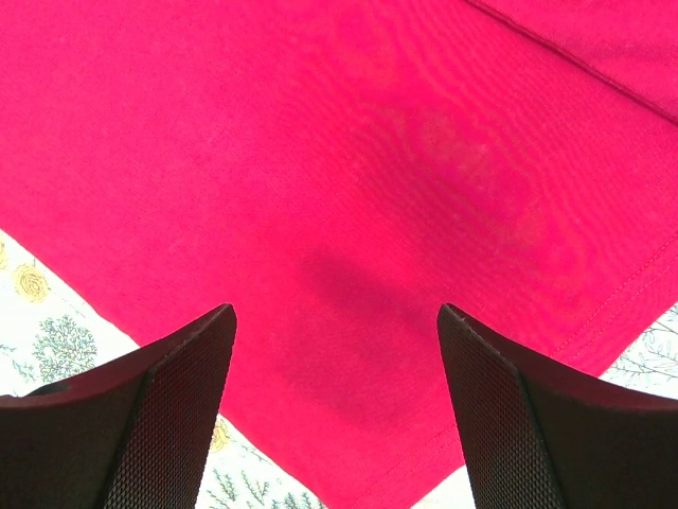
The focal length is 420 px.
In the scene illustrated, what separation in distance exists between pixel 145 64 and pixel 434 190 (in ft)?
0.52

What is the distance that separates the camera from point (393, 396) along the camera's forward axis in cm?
21.6

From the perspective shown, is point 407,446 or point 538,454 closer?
point 538,454

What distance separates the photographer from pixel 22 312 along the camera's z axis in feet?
0.88

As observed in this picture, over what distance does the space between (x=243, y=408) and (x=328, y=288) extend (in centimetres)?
9.2

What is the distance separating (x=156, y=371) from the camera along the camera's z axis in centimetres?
8.7

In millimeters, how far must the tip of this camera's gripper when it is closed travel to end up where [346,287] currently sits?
60

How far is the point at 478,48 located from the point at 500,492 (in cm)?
16.2

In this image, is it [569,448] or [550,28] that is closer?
[569,448]

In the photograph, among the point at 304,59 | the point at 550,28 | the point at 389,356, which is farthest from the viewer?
the point at 389,356

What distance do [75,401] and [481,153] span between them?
16.9 cm

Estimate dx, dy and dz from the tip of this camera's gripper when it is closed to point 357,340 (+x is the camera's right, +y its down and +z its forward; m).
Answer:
(0.011, 0.023, 0.065)

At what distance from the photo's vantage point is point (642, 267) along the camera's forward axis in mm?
175

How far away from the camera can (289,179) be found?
0.20 meters

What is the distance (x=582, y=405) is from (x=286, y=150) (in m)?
0.17

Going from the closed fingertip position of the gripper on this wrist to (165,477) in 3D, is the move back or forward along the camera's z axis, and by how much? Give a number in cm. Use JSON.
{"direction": "back", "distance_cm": 5.8}

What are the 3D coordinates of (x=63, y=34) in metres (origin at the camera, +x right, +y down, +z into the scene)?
(-0.145, -0.118, 0.217)

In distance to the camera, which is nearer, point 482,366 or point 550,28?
point 482,366

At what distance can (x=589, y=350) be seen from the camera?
0.612ft

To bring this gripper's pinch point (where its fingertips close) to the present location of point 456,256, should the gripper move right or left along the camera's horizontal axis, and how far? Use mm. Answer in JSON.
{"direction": "right", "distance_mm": 55}

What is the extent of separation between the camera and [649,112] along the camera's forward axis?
0.16 m

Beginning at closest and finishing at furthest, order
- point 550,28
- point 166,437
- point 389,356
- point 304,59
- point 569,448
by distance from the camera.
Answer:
1. point 569,448
2. point 166,437
3. point 550,28
4. point 304,59
5. point 389,356

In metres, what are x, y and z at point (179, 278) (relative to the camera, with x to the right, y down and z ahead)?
(-0.089, 0.011, 0.232)

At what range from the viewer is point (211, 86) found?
203 millimetres

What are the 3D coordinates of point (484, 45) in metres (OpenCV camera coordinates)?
(0.060, -0.088, 0.170)

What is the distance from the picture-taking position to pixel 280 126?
0.20 meters

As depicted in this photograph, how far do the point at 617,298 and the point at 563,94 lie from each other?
9.0 centimetres
